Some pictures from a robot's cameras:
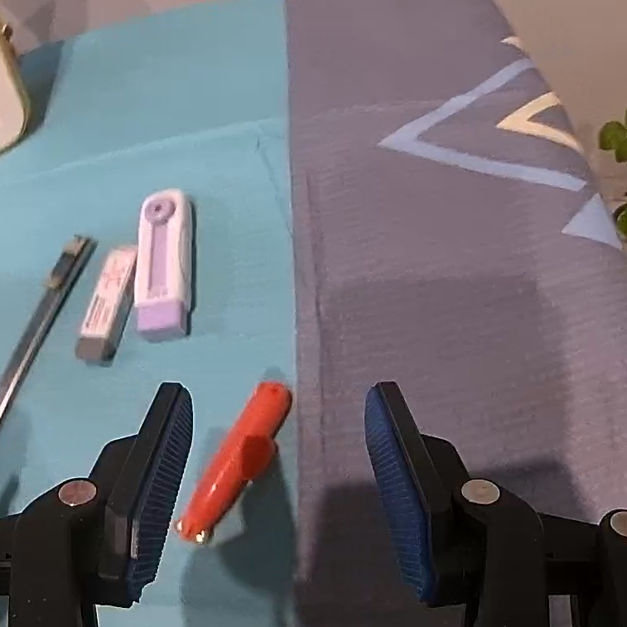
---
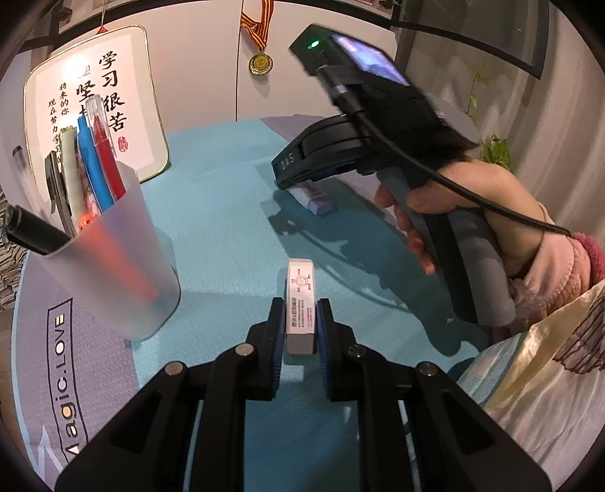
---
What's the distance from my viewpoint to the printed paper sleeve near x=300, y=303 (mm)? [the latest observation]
121 millimetres.
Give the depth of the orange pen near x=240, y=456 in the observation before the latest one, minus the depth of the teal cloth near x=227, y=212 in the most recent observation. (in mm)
-41 millimetres.
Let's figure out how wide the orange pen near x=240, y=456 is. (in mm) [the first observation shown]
18 millimetres.
